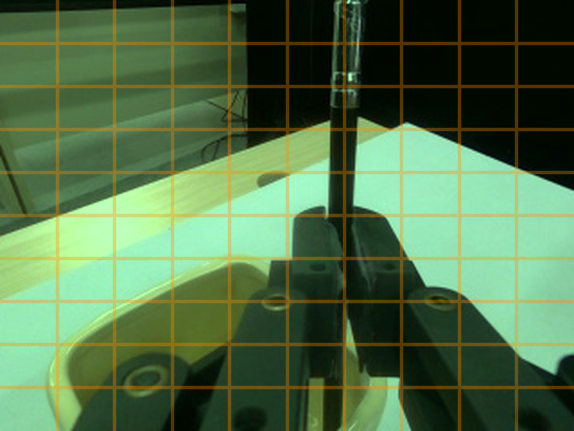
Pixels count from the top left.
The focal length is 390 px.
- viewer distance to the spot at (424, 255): 33.5 cm.
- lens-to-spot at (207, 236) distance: 33.1 cm.
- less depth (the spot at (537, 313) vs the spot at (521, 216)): The spot at (537, 313).
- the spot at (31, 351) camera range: 23.5 cm.
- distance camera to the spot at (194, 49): 148.8 cm.
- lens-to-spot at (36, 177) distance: 142.5 cm.
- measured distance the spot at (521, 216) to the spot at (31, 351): 43.7 cm.
